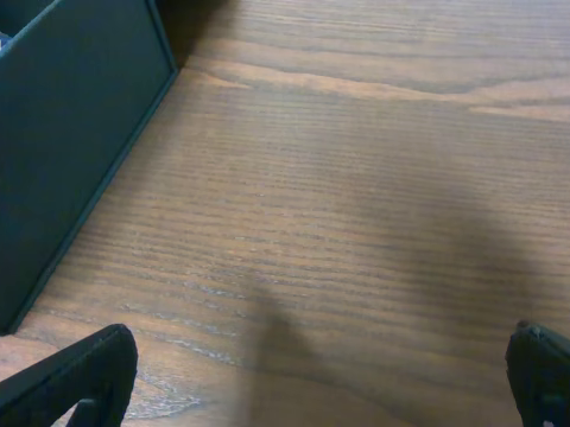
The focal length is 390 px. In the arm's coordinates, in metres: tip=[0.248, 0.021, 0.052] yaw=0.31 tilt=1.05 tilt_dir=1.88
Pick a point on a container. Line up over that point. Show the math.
Container: pixel (49, 154)
Spot straight below the gripper: (320, 399)
Error right in the image ≈ -0.116 m
Error up in the image ≈ 0.089 m
Image right, in the arm's axes = (cos(yaw), sin(yaw)) = (cos(0.31), sin(0.31)) = (0.952, 0.305)
Image up, in the arm's axes = (-sin(yaw), cos(yaw)) = (-0.305, 0.952)
Move = error right × image right + error up × image up = -0.116 × (0.952, 0.305) + 0.089 × (-0.305, 0.952) = (-0.138, 0.049) m
Target = tip + move = (0.248, 0.021) + (-0.138, 0.049) = (0.110, 0.070) m
Distance to move = √((-0.138)² + 0.049²) = 0.146 m
Lined up before moving (within 0.02 m)? 0.146 ≥ 0.02, so no
